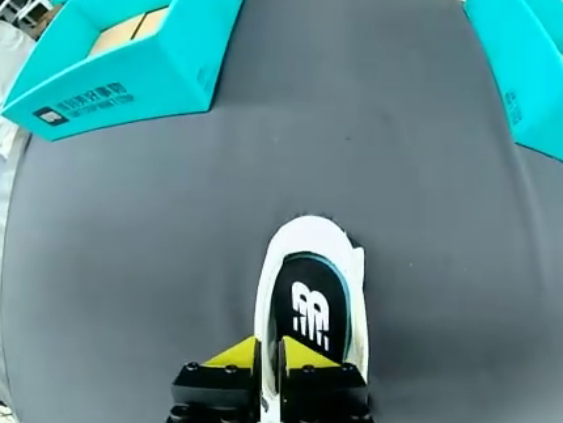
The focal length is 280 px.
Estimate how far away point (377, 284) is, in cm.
25.1
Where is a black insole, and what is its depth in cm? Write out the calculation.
Pixel: (310, 314)
Edges: (272, 299), (347, 313)
Size in pixels = sqrt((347 - 272)^2 + (313 - 299)^2) = 76 px
Actual size: about 5.3 cm
Depth = focal length * actual size / size in pixels = 280 * 5.3 / 76 = 19.5 cm
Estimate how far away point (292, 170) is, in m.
0.28
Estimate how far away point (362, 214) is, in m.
0.26
